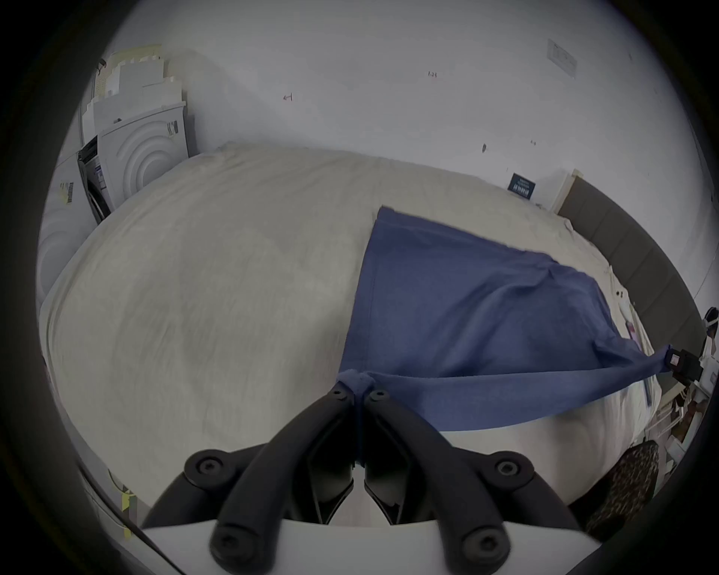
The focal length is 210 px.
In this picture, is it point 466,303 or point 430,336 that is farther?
point 466,303

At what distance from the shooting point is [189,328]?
7.58 inches

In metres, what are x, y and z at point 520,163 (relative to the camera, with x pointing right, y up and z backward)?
(0.860, 0.668, -0.789)

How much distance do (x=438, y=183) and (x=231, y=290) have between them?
68.5 cm

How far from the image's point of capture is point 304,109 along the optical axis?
0.752m

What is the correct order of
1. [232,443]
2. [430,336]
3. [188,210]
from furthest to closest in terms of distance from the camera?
[188,210] → [430,336] → [232,443]

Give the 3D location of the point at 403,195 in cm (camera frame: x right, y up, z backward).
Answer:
(10.8, 23.4, -49.5)

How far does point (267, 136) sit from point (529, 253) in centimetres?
121.6

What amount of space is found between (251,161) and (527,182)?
1363 millimetres

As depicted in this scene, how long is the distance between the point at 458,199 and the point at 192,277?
66.8 centimetres

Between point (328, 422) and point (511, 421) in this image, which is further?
point (511, 421)

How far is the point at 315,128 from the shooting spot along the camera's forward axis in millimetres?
822

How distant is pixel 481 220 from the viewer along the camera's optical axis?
1.584 feet

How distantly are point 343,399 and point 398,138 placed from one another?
1.077 m

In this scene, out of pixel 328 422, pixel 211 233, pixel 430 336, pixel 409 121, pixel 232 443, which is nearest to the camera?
pixel 328 422

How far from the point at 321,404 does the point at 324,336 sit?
137 mm

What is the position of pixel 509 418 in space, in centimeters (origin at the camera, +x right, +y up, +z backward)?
(14.1, -12.4, -14.3)

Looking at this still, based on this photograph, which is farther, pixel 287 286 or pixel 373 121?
pixel 373 121

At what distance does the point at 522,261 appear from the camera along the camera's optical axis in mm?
352

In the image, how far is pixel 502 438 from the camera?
15.5cm

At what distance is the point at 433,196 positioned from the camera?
0.533 metres

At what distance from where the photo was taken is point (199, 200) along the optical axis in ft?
1.265

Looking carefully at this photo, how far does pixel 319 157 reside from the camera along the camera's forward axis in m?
0.681
